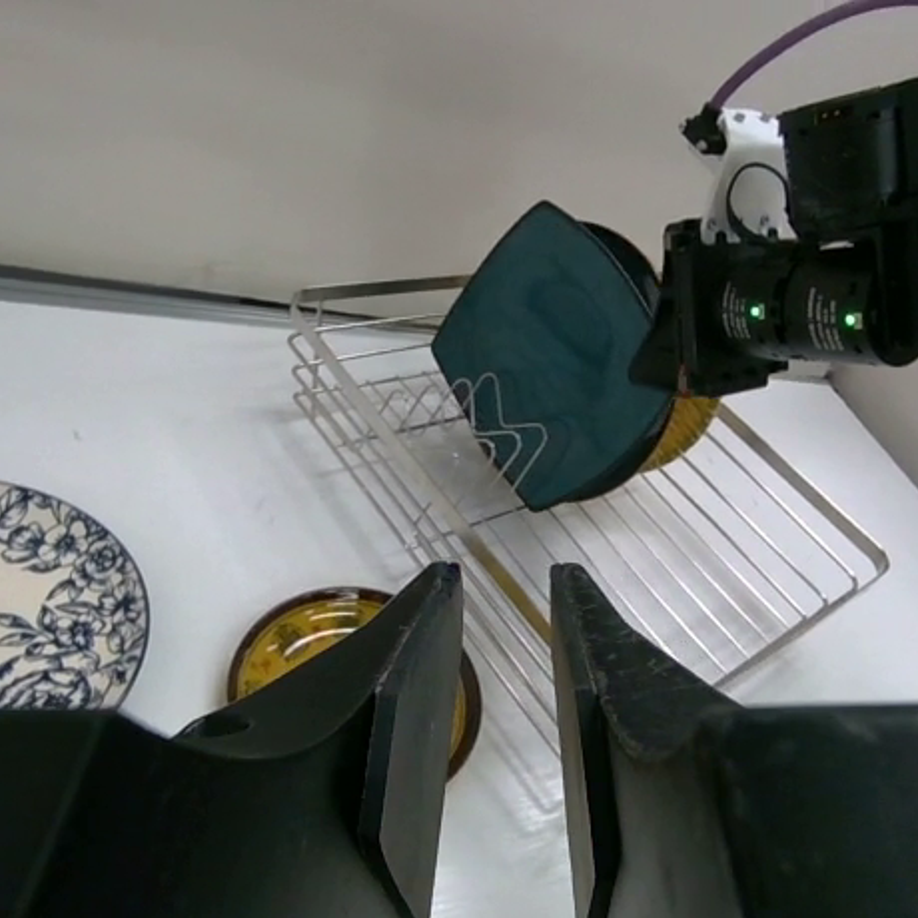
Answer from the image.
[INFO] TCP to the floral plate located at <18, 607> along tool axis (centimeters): 13.9
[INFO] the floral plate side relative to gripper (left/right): left
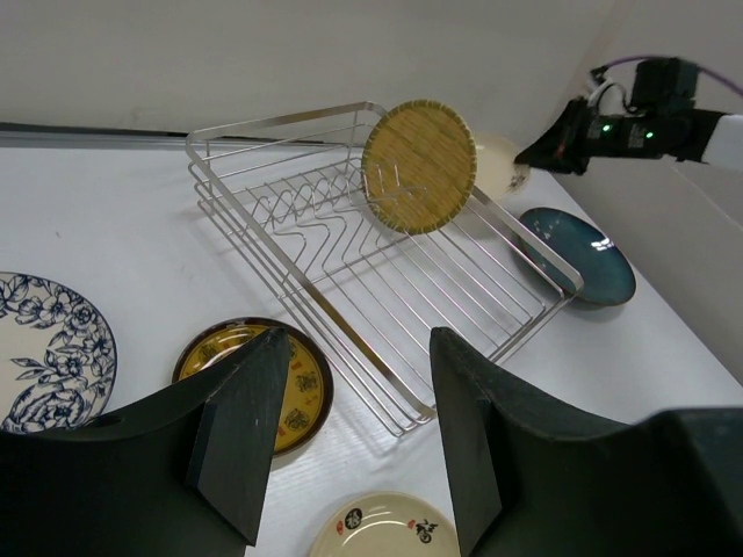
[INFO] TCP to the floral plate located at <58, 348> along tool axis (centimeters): 12.7
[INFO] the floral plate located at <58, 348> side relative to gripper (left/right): left
